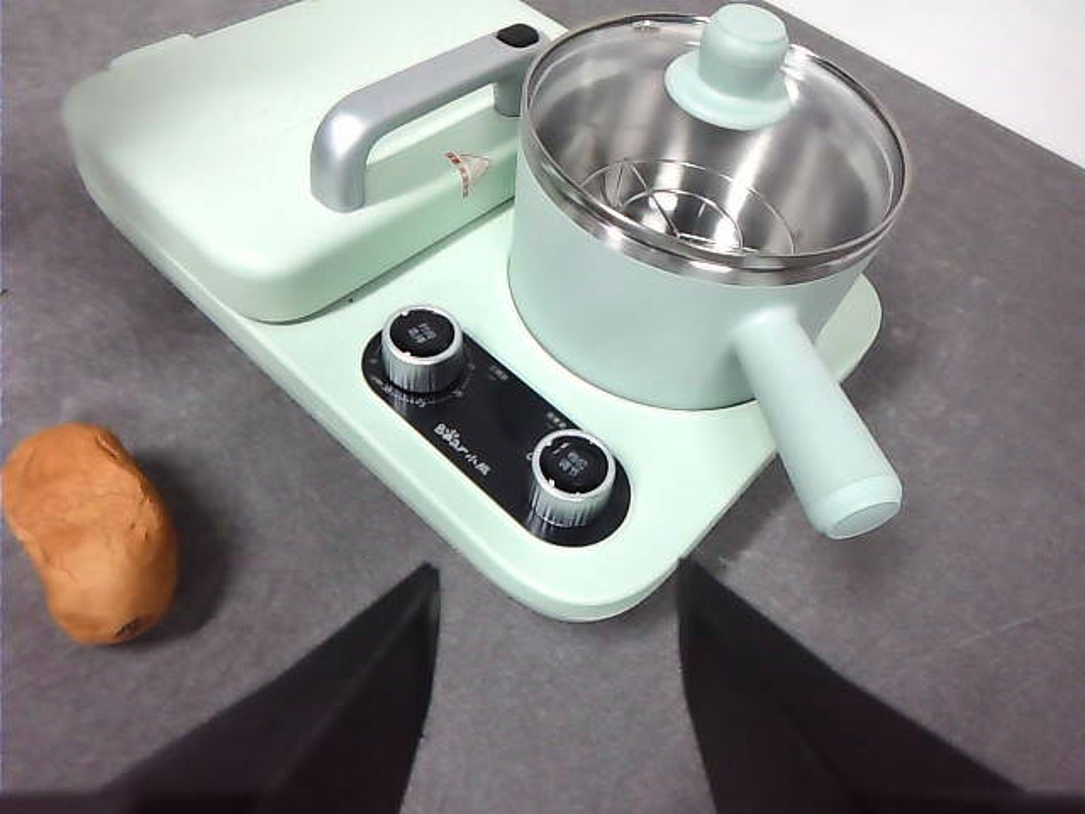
**To crop this photo so the lid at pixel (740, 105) is cut out but the potato stays in, which side should be trimmed: left or right?**
right

**If a robot asked for the item further right, in the camera's view, chose wrongly, which did it take, the potato or the lid?**
the potato

